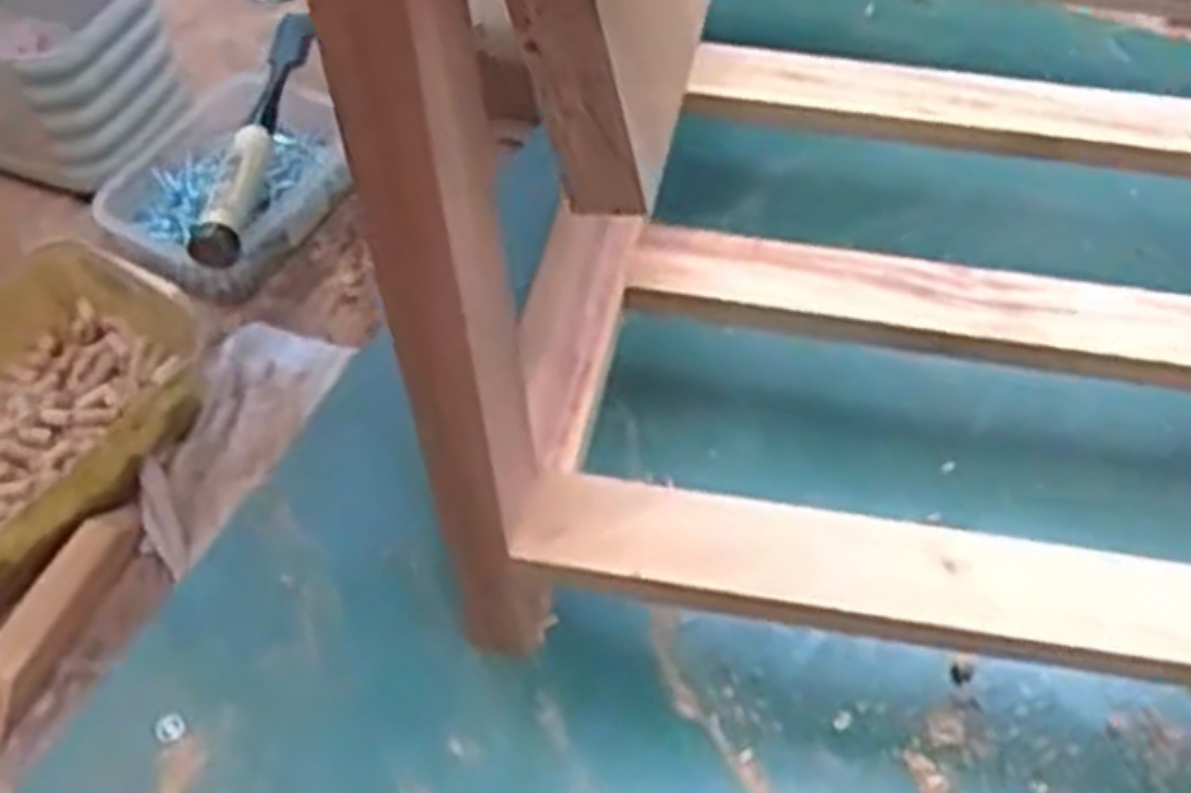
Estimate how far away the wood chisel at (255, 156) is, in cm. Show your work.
Edges: (309, 15), (203, 267)
Real size: about 15.6 cm
Apparent size = sqrt((309 - 203)^2 + (267 - 15)^2) = 273 px
Focal length: about 1330 px
Depth = focal length * real size / apparent size = 1330 * 15.6 / 273 = 76.0 cm
